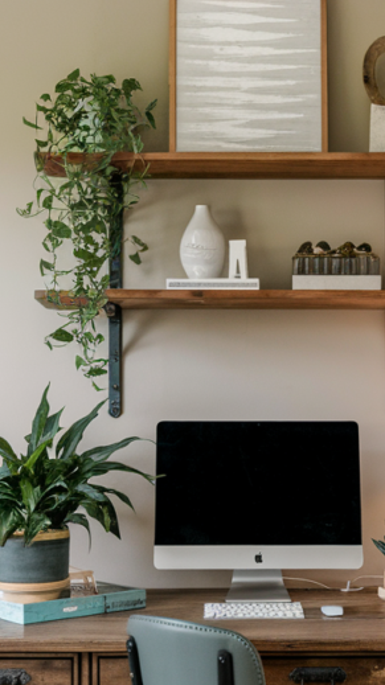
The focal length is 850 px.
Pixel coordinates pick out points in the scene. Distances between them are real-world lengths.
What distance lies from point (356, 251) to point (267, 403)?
0.50 m

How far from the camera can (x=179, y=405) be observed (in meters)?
2.50

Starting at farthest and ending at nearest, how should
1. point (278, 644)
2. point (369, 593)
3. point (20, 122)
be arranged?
point (20, 122)
point (369, 593)
point (278, 644)

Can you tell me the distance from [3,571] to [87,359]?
0.68 metres

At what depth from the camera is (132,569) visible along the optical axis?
246cm

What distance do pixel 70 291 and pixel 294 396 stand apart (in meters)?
0.70

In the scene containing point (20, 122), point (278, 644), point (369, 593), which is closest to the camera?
point (278, 644)

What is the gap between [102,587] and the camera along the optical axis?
2.18m

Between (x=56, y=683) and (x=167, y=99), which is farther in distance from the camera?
(x=167, y=99)

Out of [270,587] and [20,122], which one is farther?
[20,122]

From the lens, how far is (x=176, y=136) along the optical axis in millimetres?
2538

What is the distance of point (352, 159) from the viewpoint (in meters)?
2.34

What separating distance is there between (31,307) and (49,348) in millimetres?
134

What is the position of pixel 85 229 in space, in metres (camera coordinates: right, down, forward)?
(-0.29, -0.30, 2.40)

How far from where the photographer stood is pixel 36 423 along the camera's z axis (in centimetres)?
214

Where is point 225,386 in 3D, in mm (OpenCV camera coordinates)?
(98, 133, 2496)

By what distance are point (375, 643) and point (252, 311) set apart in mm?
1099

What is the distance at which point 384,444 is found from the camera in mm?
2447

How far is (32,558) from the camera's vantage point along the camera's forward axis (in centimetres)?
203

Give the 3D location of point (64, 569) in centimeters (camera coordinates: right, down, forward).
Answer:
(-32, 56, 207)

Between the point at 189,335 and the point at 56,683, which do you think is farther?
the point at 189,335

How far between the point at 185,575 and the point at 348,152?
1.29m

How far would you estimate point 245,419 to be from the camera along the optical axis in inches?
97.0
